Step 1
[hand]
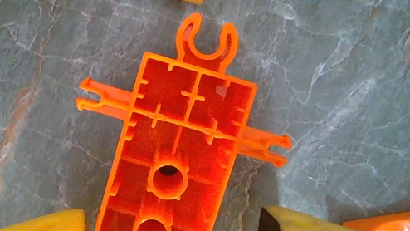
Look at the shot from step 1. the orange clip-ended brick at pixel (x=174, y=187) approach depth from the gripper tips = 6 mm.
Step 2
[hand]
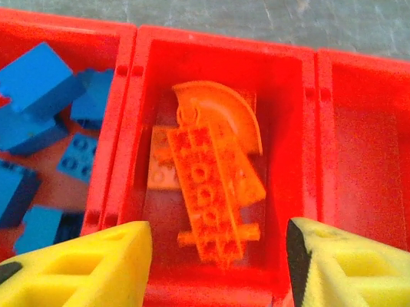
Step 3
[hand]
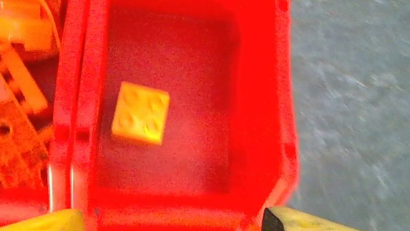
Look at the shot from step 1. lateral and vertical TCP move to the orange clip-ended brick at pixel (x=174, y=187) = Right 1 mm, then up 9 mm.
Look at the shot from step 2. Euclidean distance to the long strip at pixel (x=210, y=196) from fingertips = 116 mm.
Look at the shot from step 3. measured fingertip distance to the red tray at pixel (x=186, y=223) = 115 mm.
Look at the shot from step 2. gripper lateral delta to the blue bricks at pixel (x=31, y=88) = Left 118 mm.
